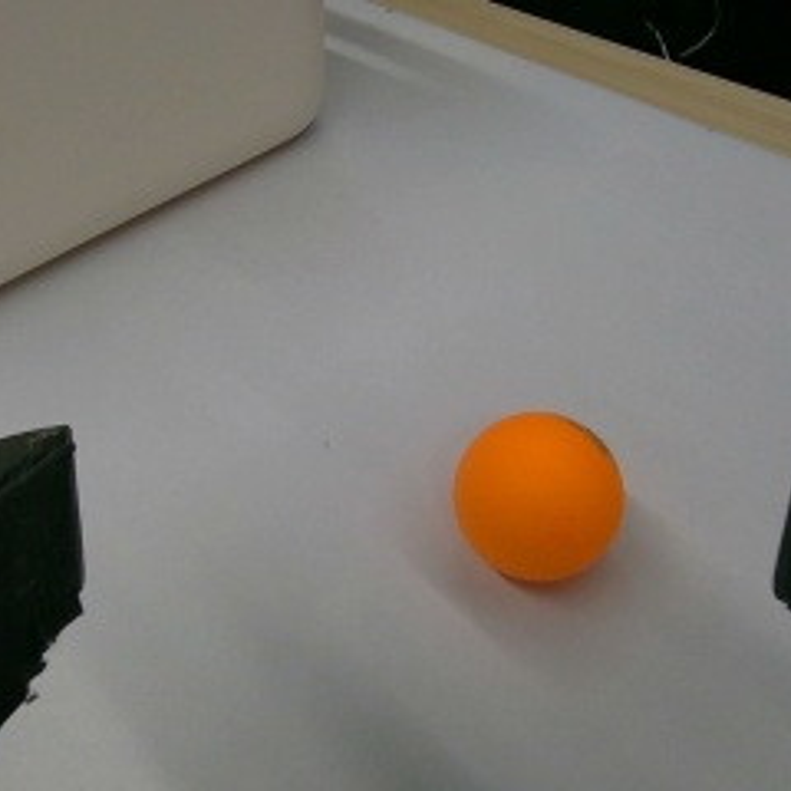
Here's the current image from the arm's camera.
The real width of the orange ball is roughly 3.8 cm.
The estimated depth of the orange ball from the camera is 15.9 cm.
